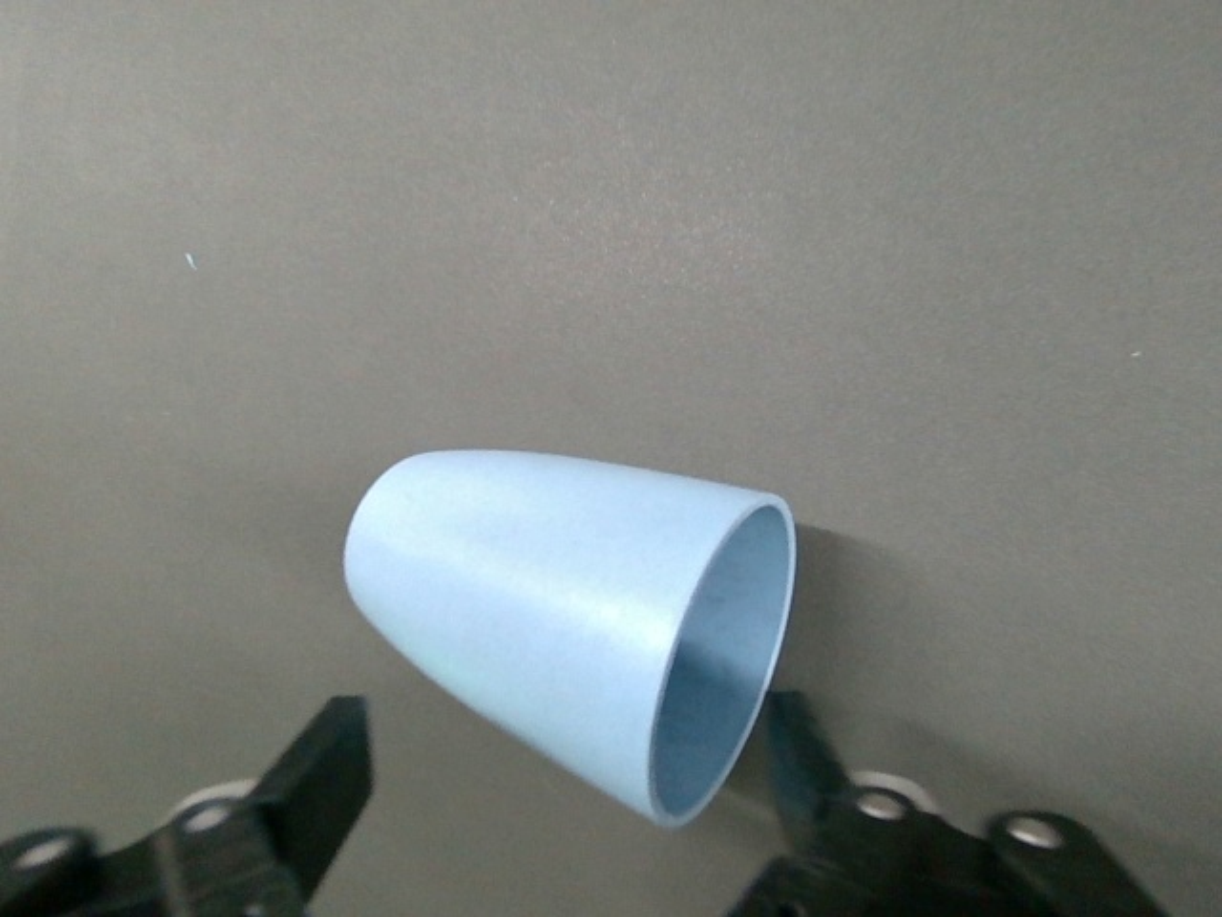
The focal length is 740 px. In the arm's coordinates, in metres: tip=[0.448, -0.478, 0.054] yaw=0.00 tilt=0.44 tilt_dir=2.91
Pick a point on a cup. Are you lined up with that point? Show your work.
Cup: pixel (573, 631)
Going straight down, the gripper lands at: (570, 746)
Gap right in the image ≈ 0.010 m
Gap up in the image ≈ 0.030 m
Image right, in the arm's axes = (cos(yaw), sin(yaw)) = (cos(0.00), sin(0.00)) = (1.000, 0.000)
Image up, in the arm's axes = (-sin(yaw), cos(yaw)) = (0.000, 1.000)
Move = gap right × image right + gap up × image up = 0.010 × (1.000, 0.000) + 0.030 × (0.000, 1.000) = (0.010, 0.030) m
Goal = tip + move = (0.448, -0.478) + (0.010, 0.030) = (0.458, -0.448) m
Length of the move = √(0.010² + 0.030²) = 0.032 m
Lined up (within 0.02 m)? 0.032 ≥ 0.02, so no
